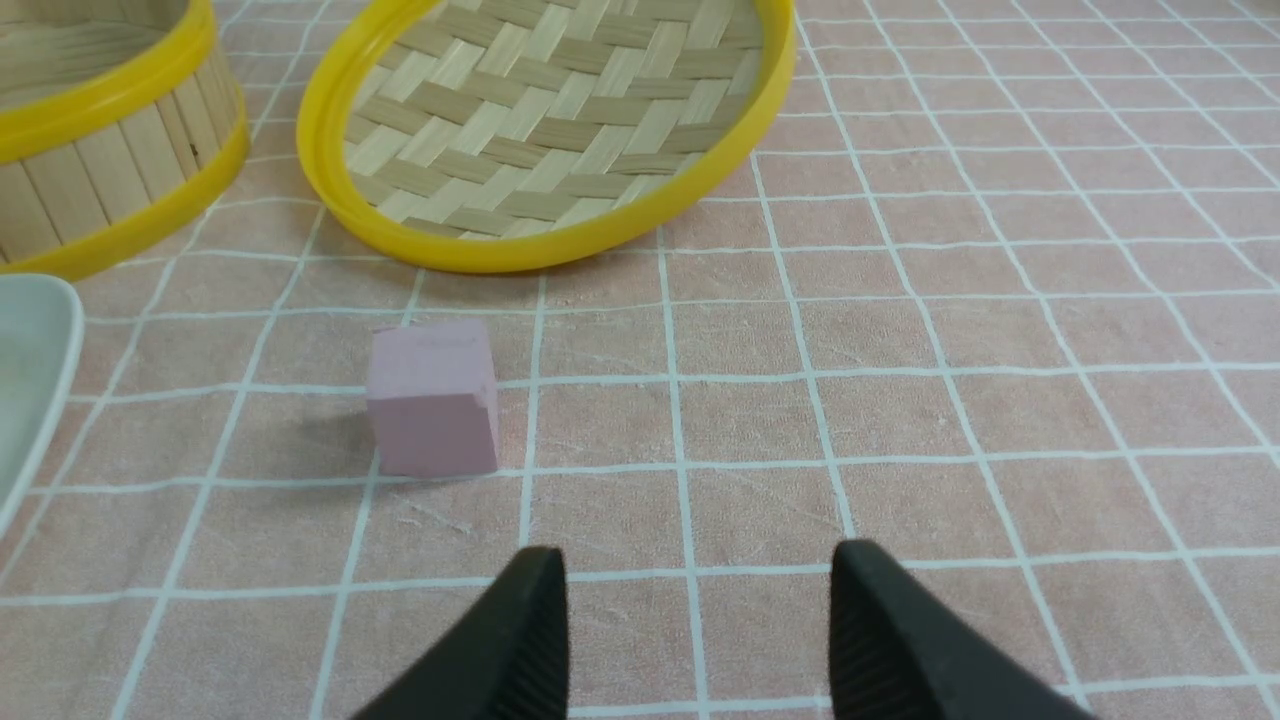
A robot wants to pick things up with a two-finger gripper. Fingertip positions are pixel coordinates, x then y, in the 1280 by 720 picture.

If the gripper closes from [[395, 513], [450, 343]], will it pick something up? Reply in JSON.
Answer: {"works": true}

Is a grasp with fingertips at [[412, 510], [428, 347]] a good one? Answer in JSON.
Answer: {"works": true}

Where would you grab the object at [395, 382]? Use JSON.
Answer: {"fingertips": [[349, 429], [531, 411]]}

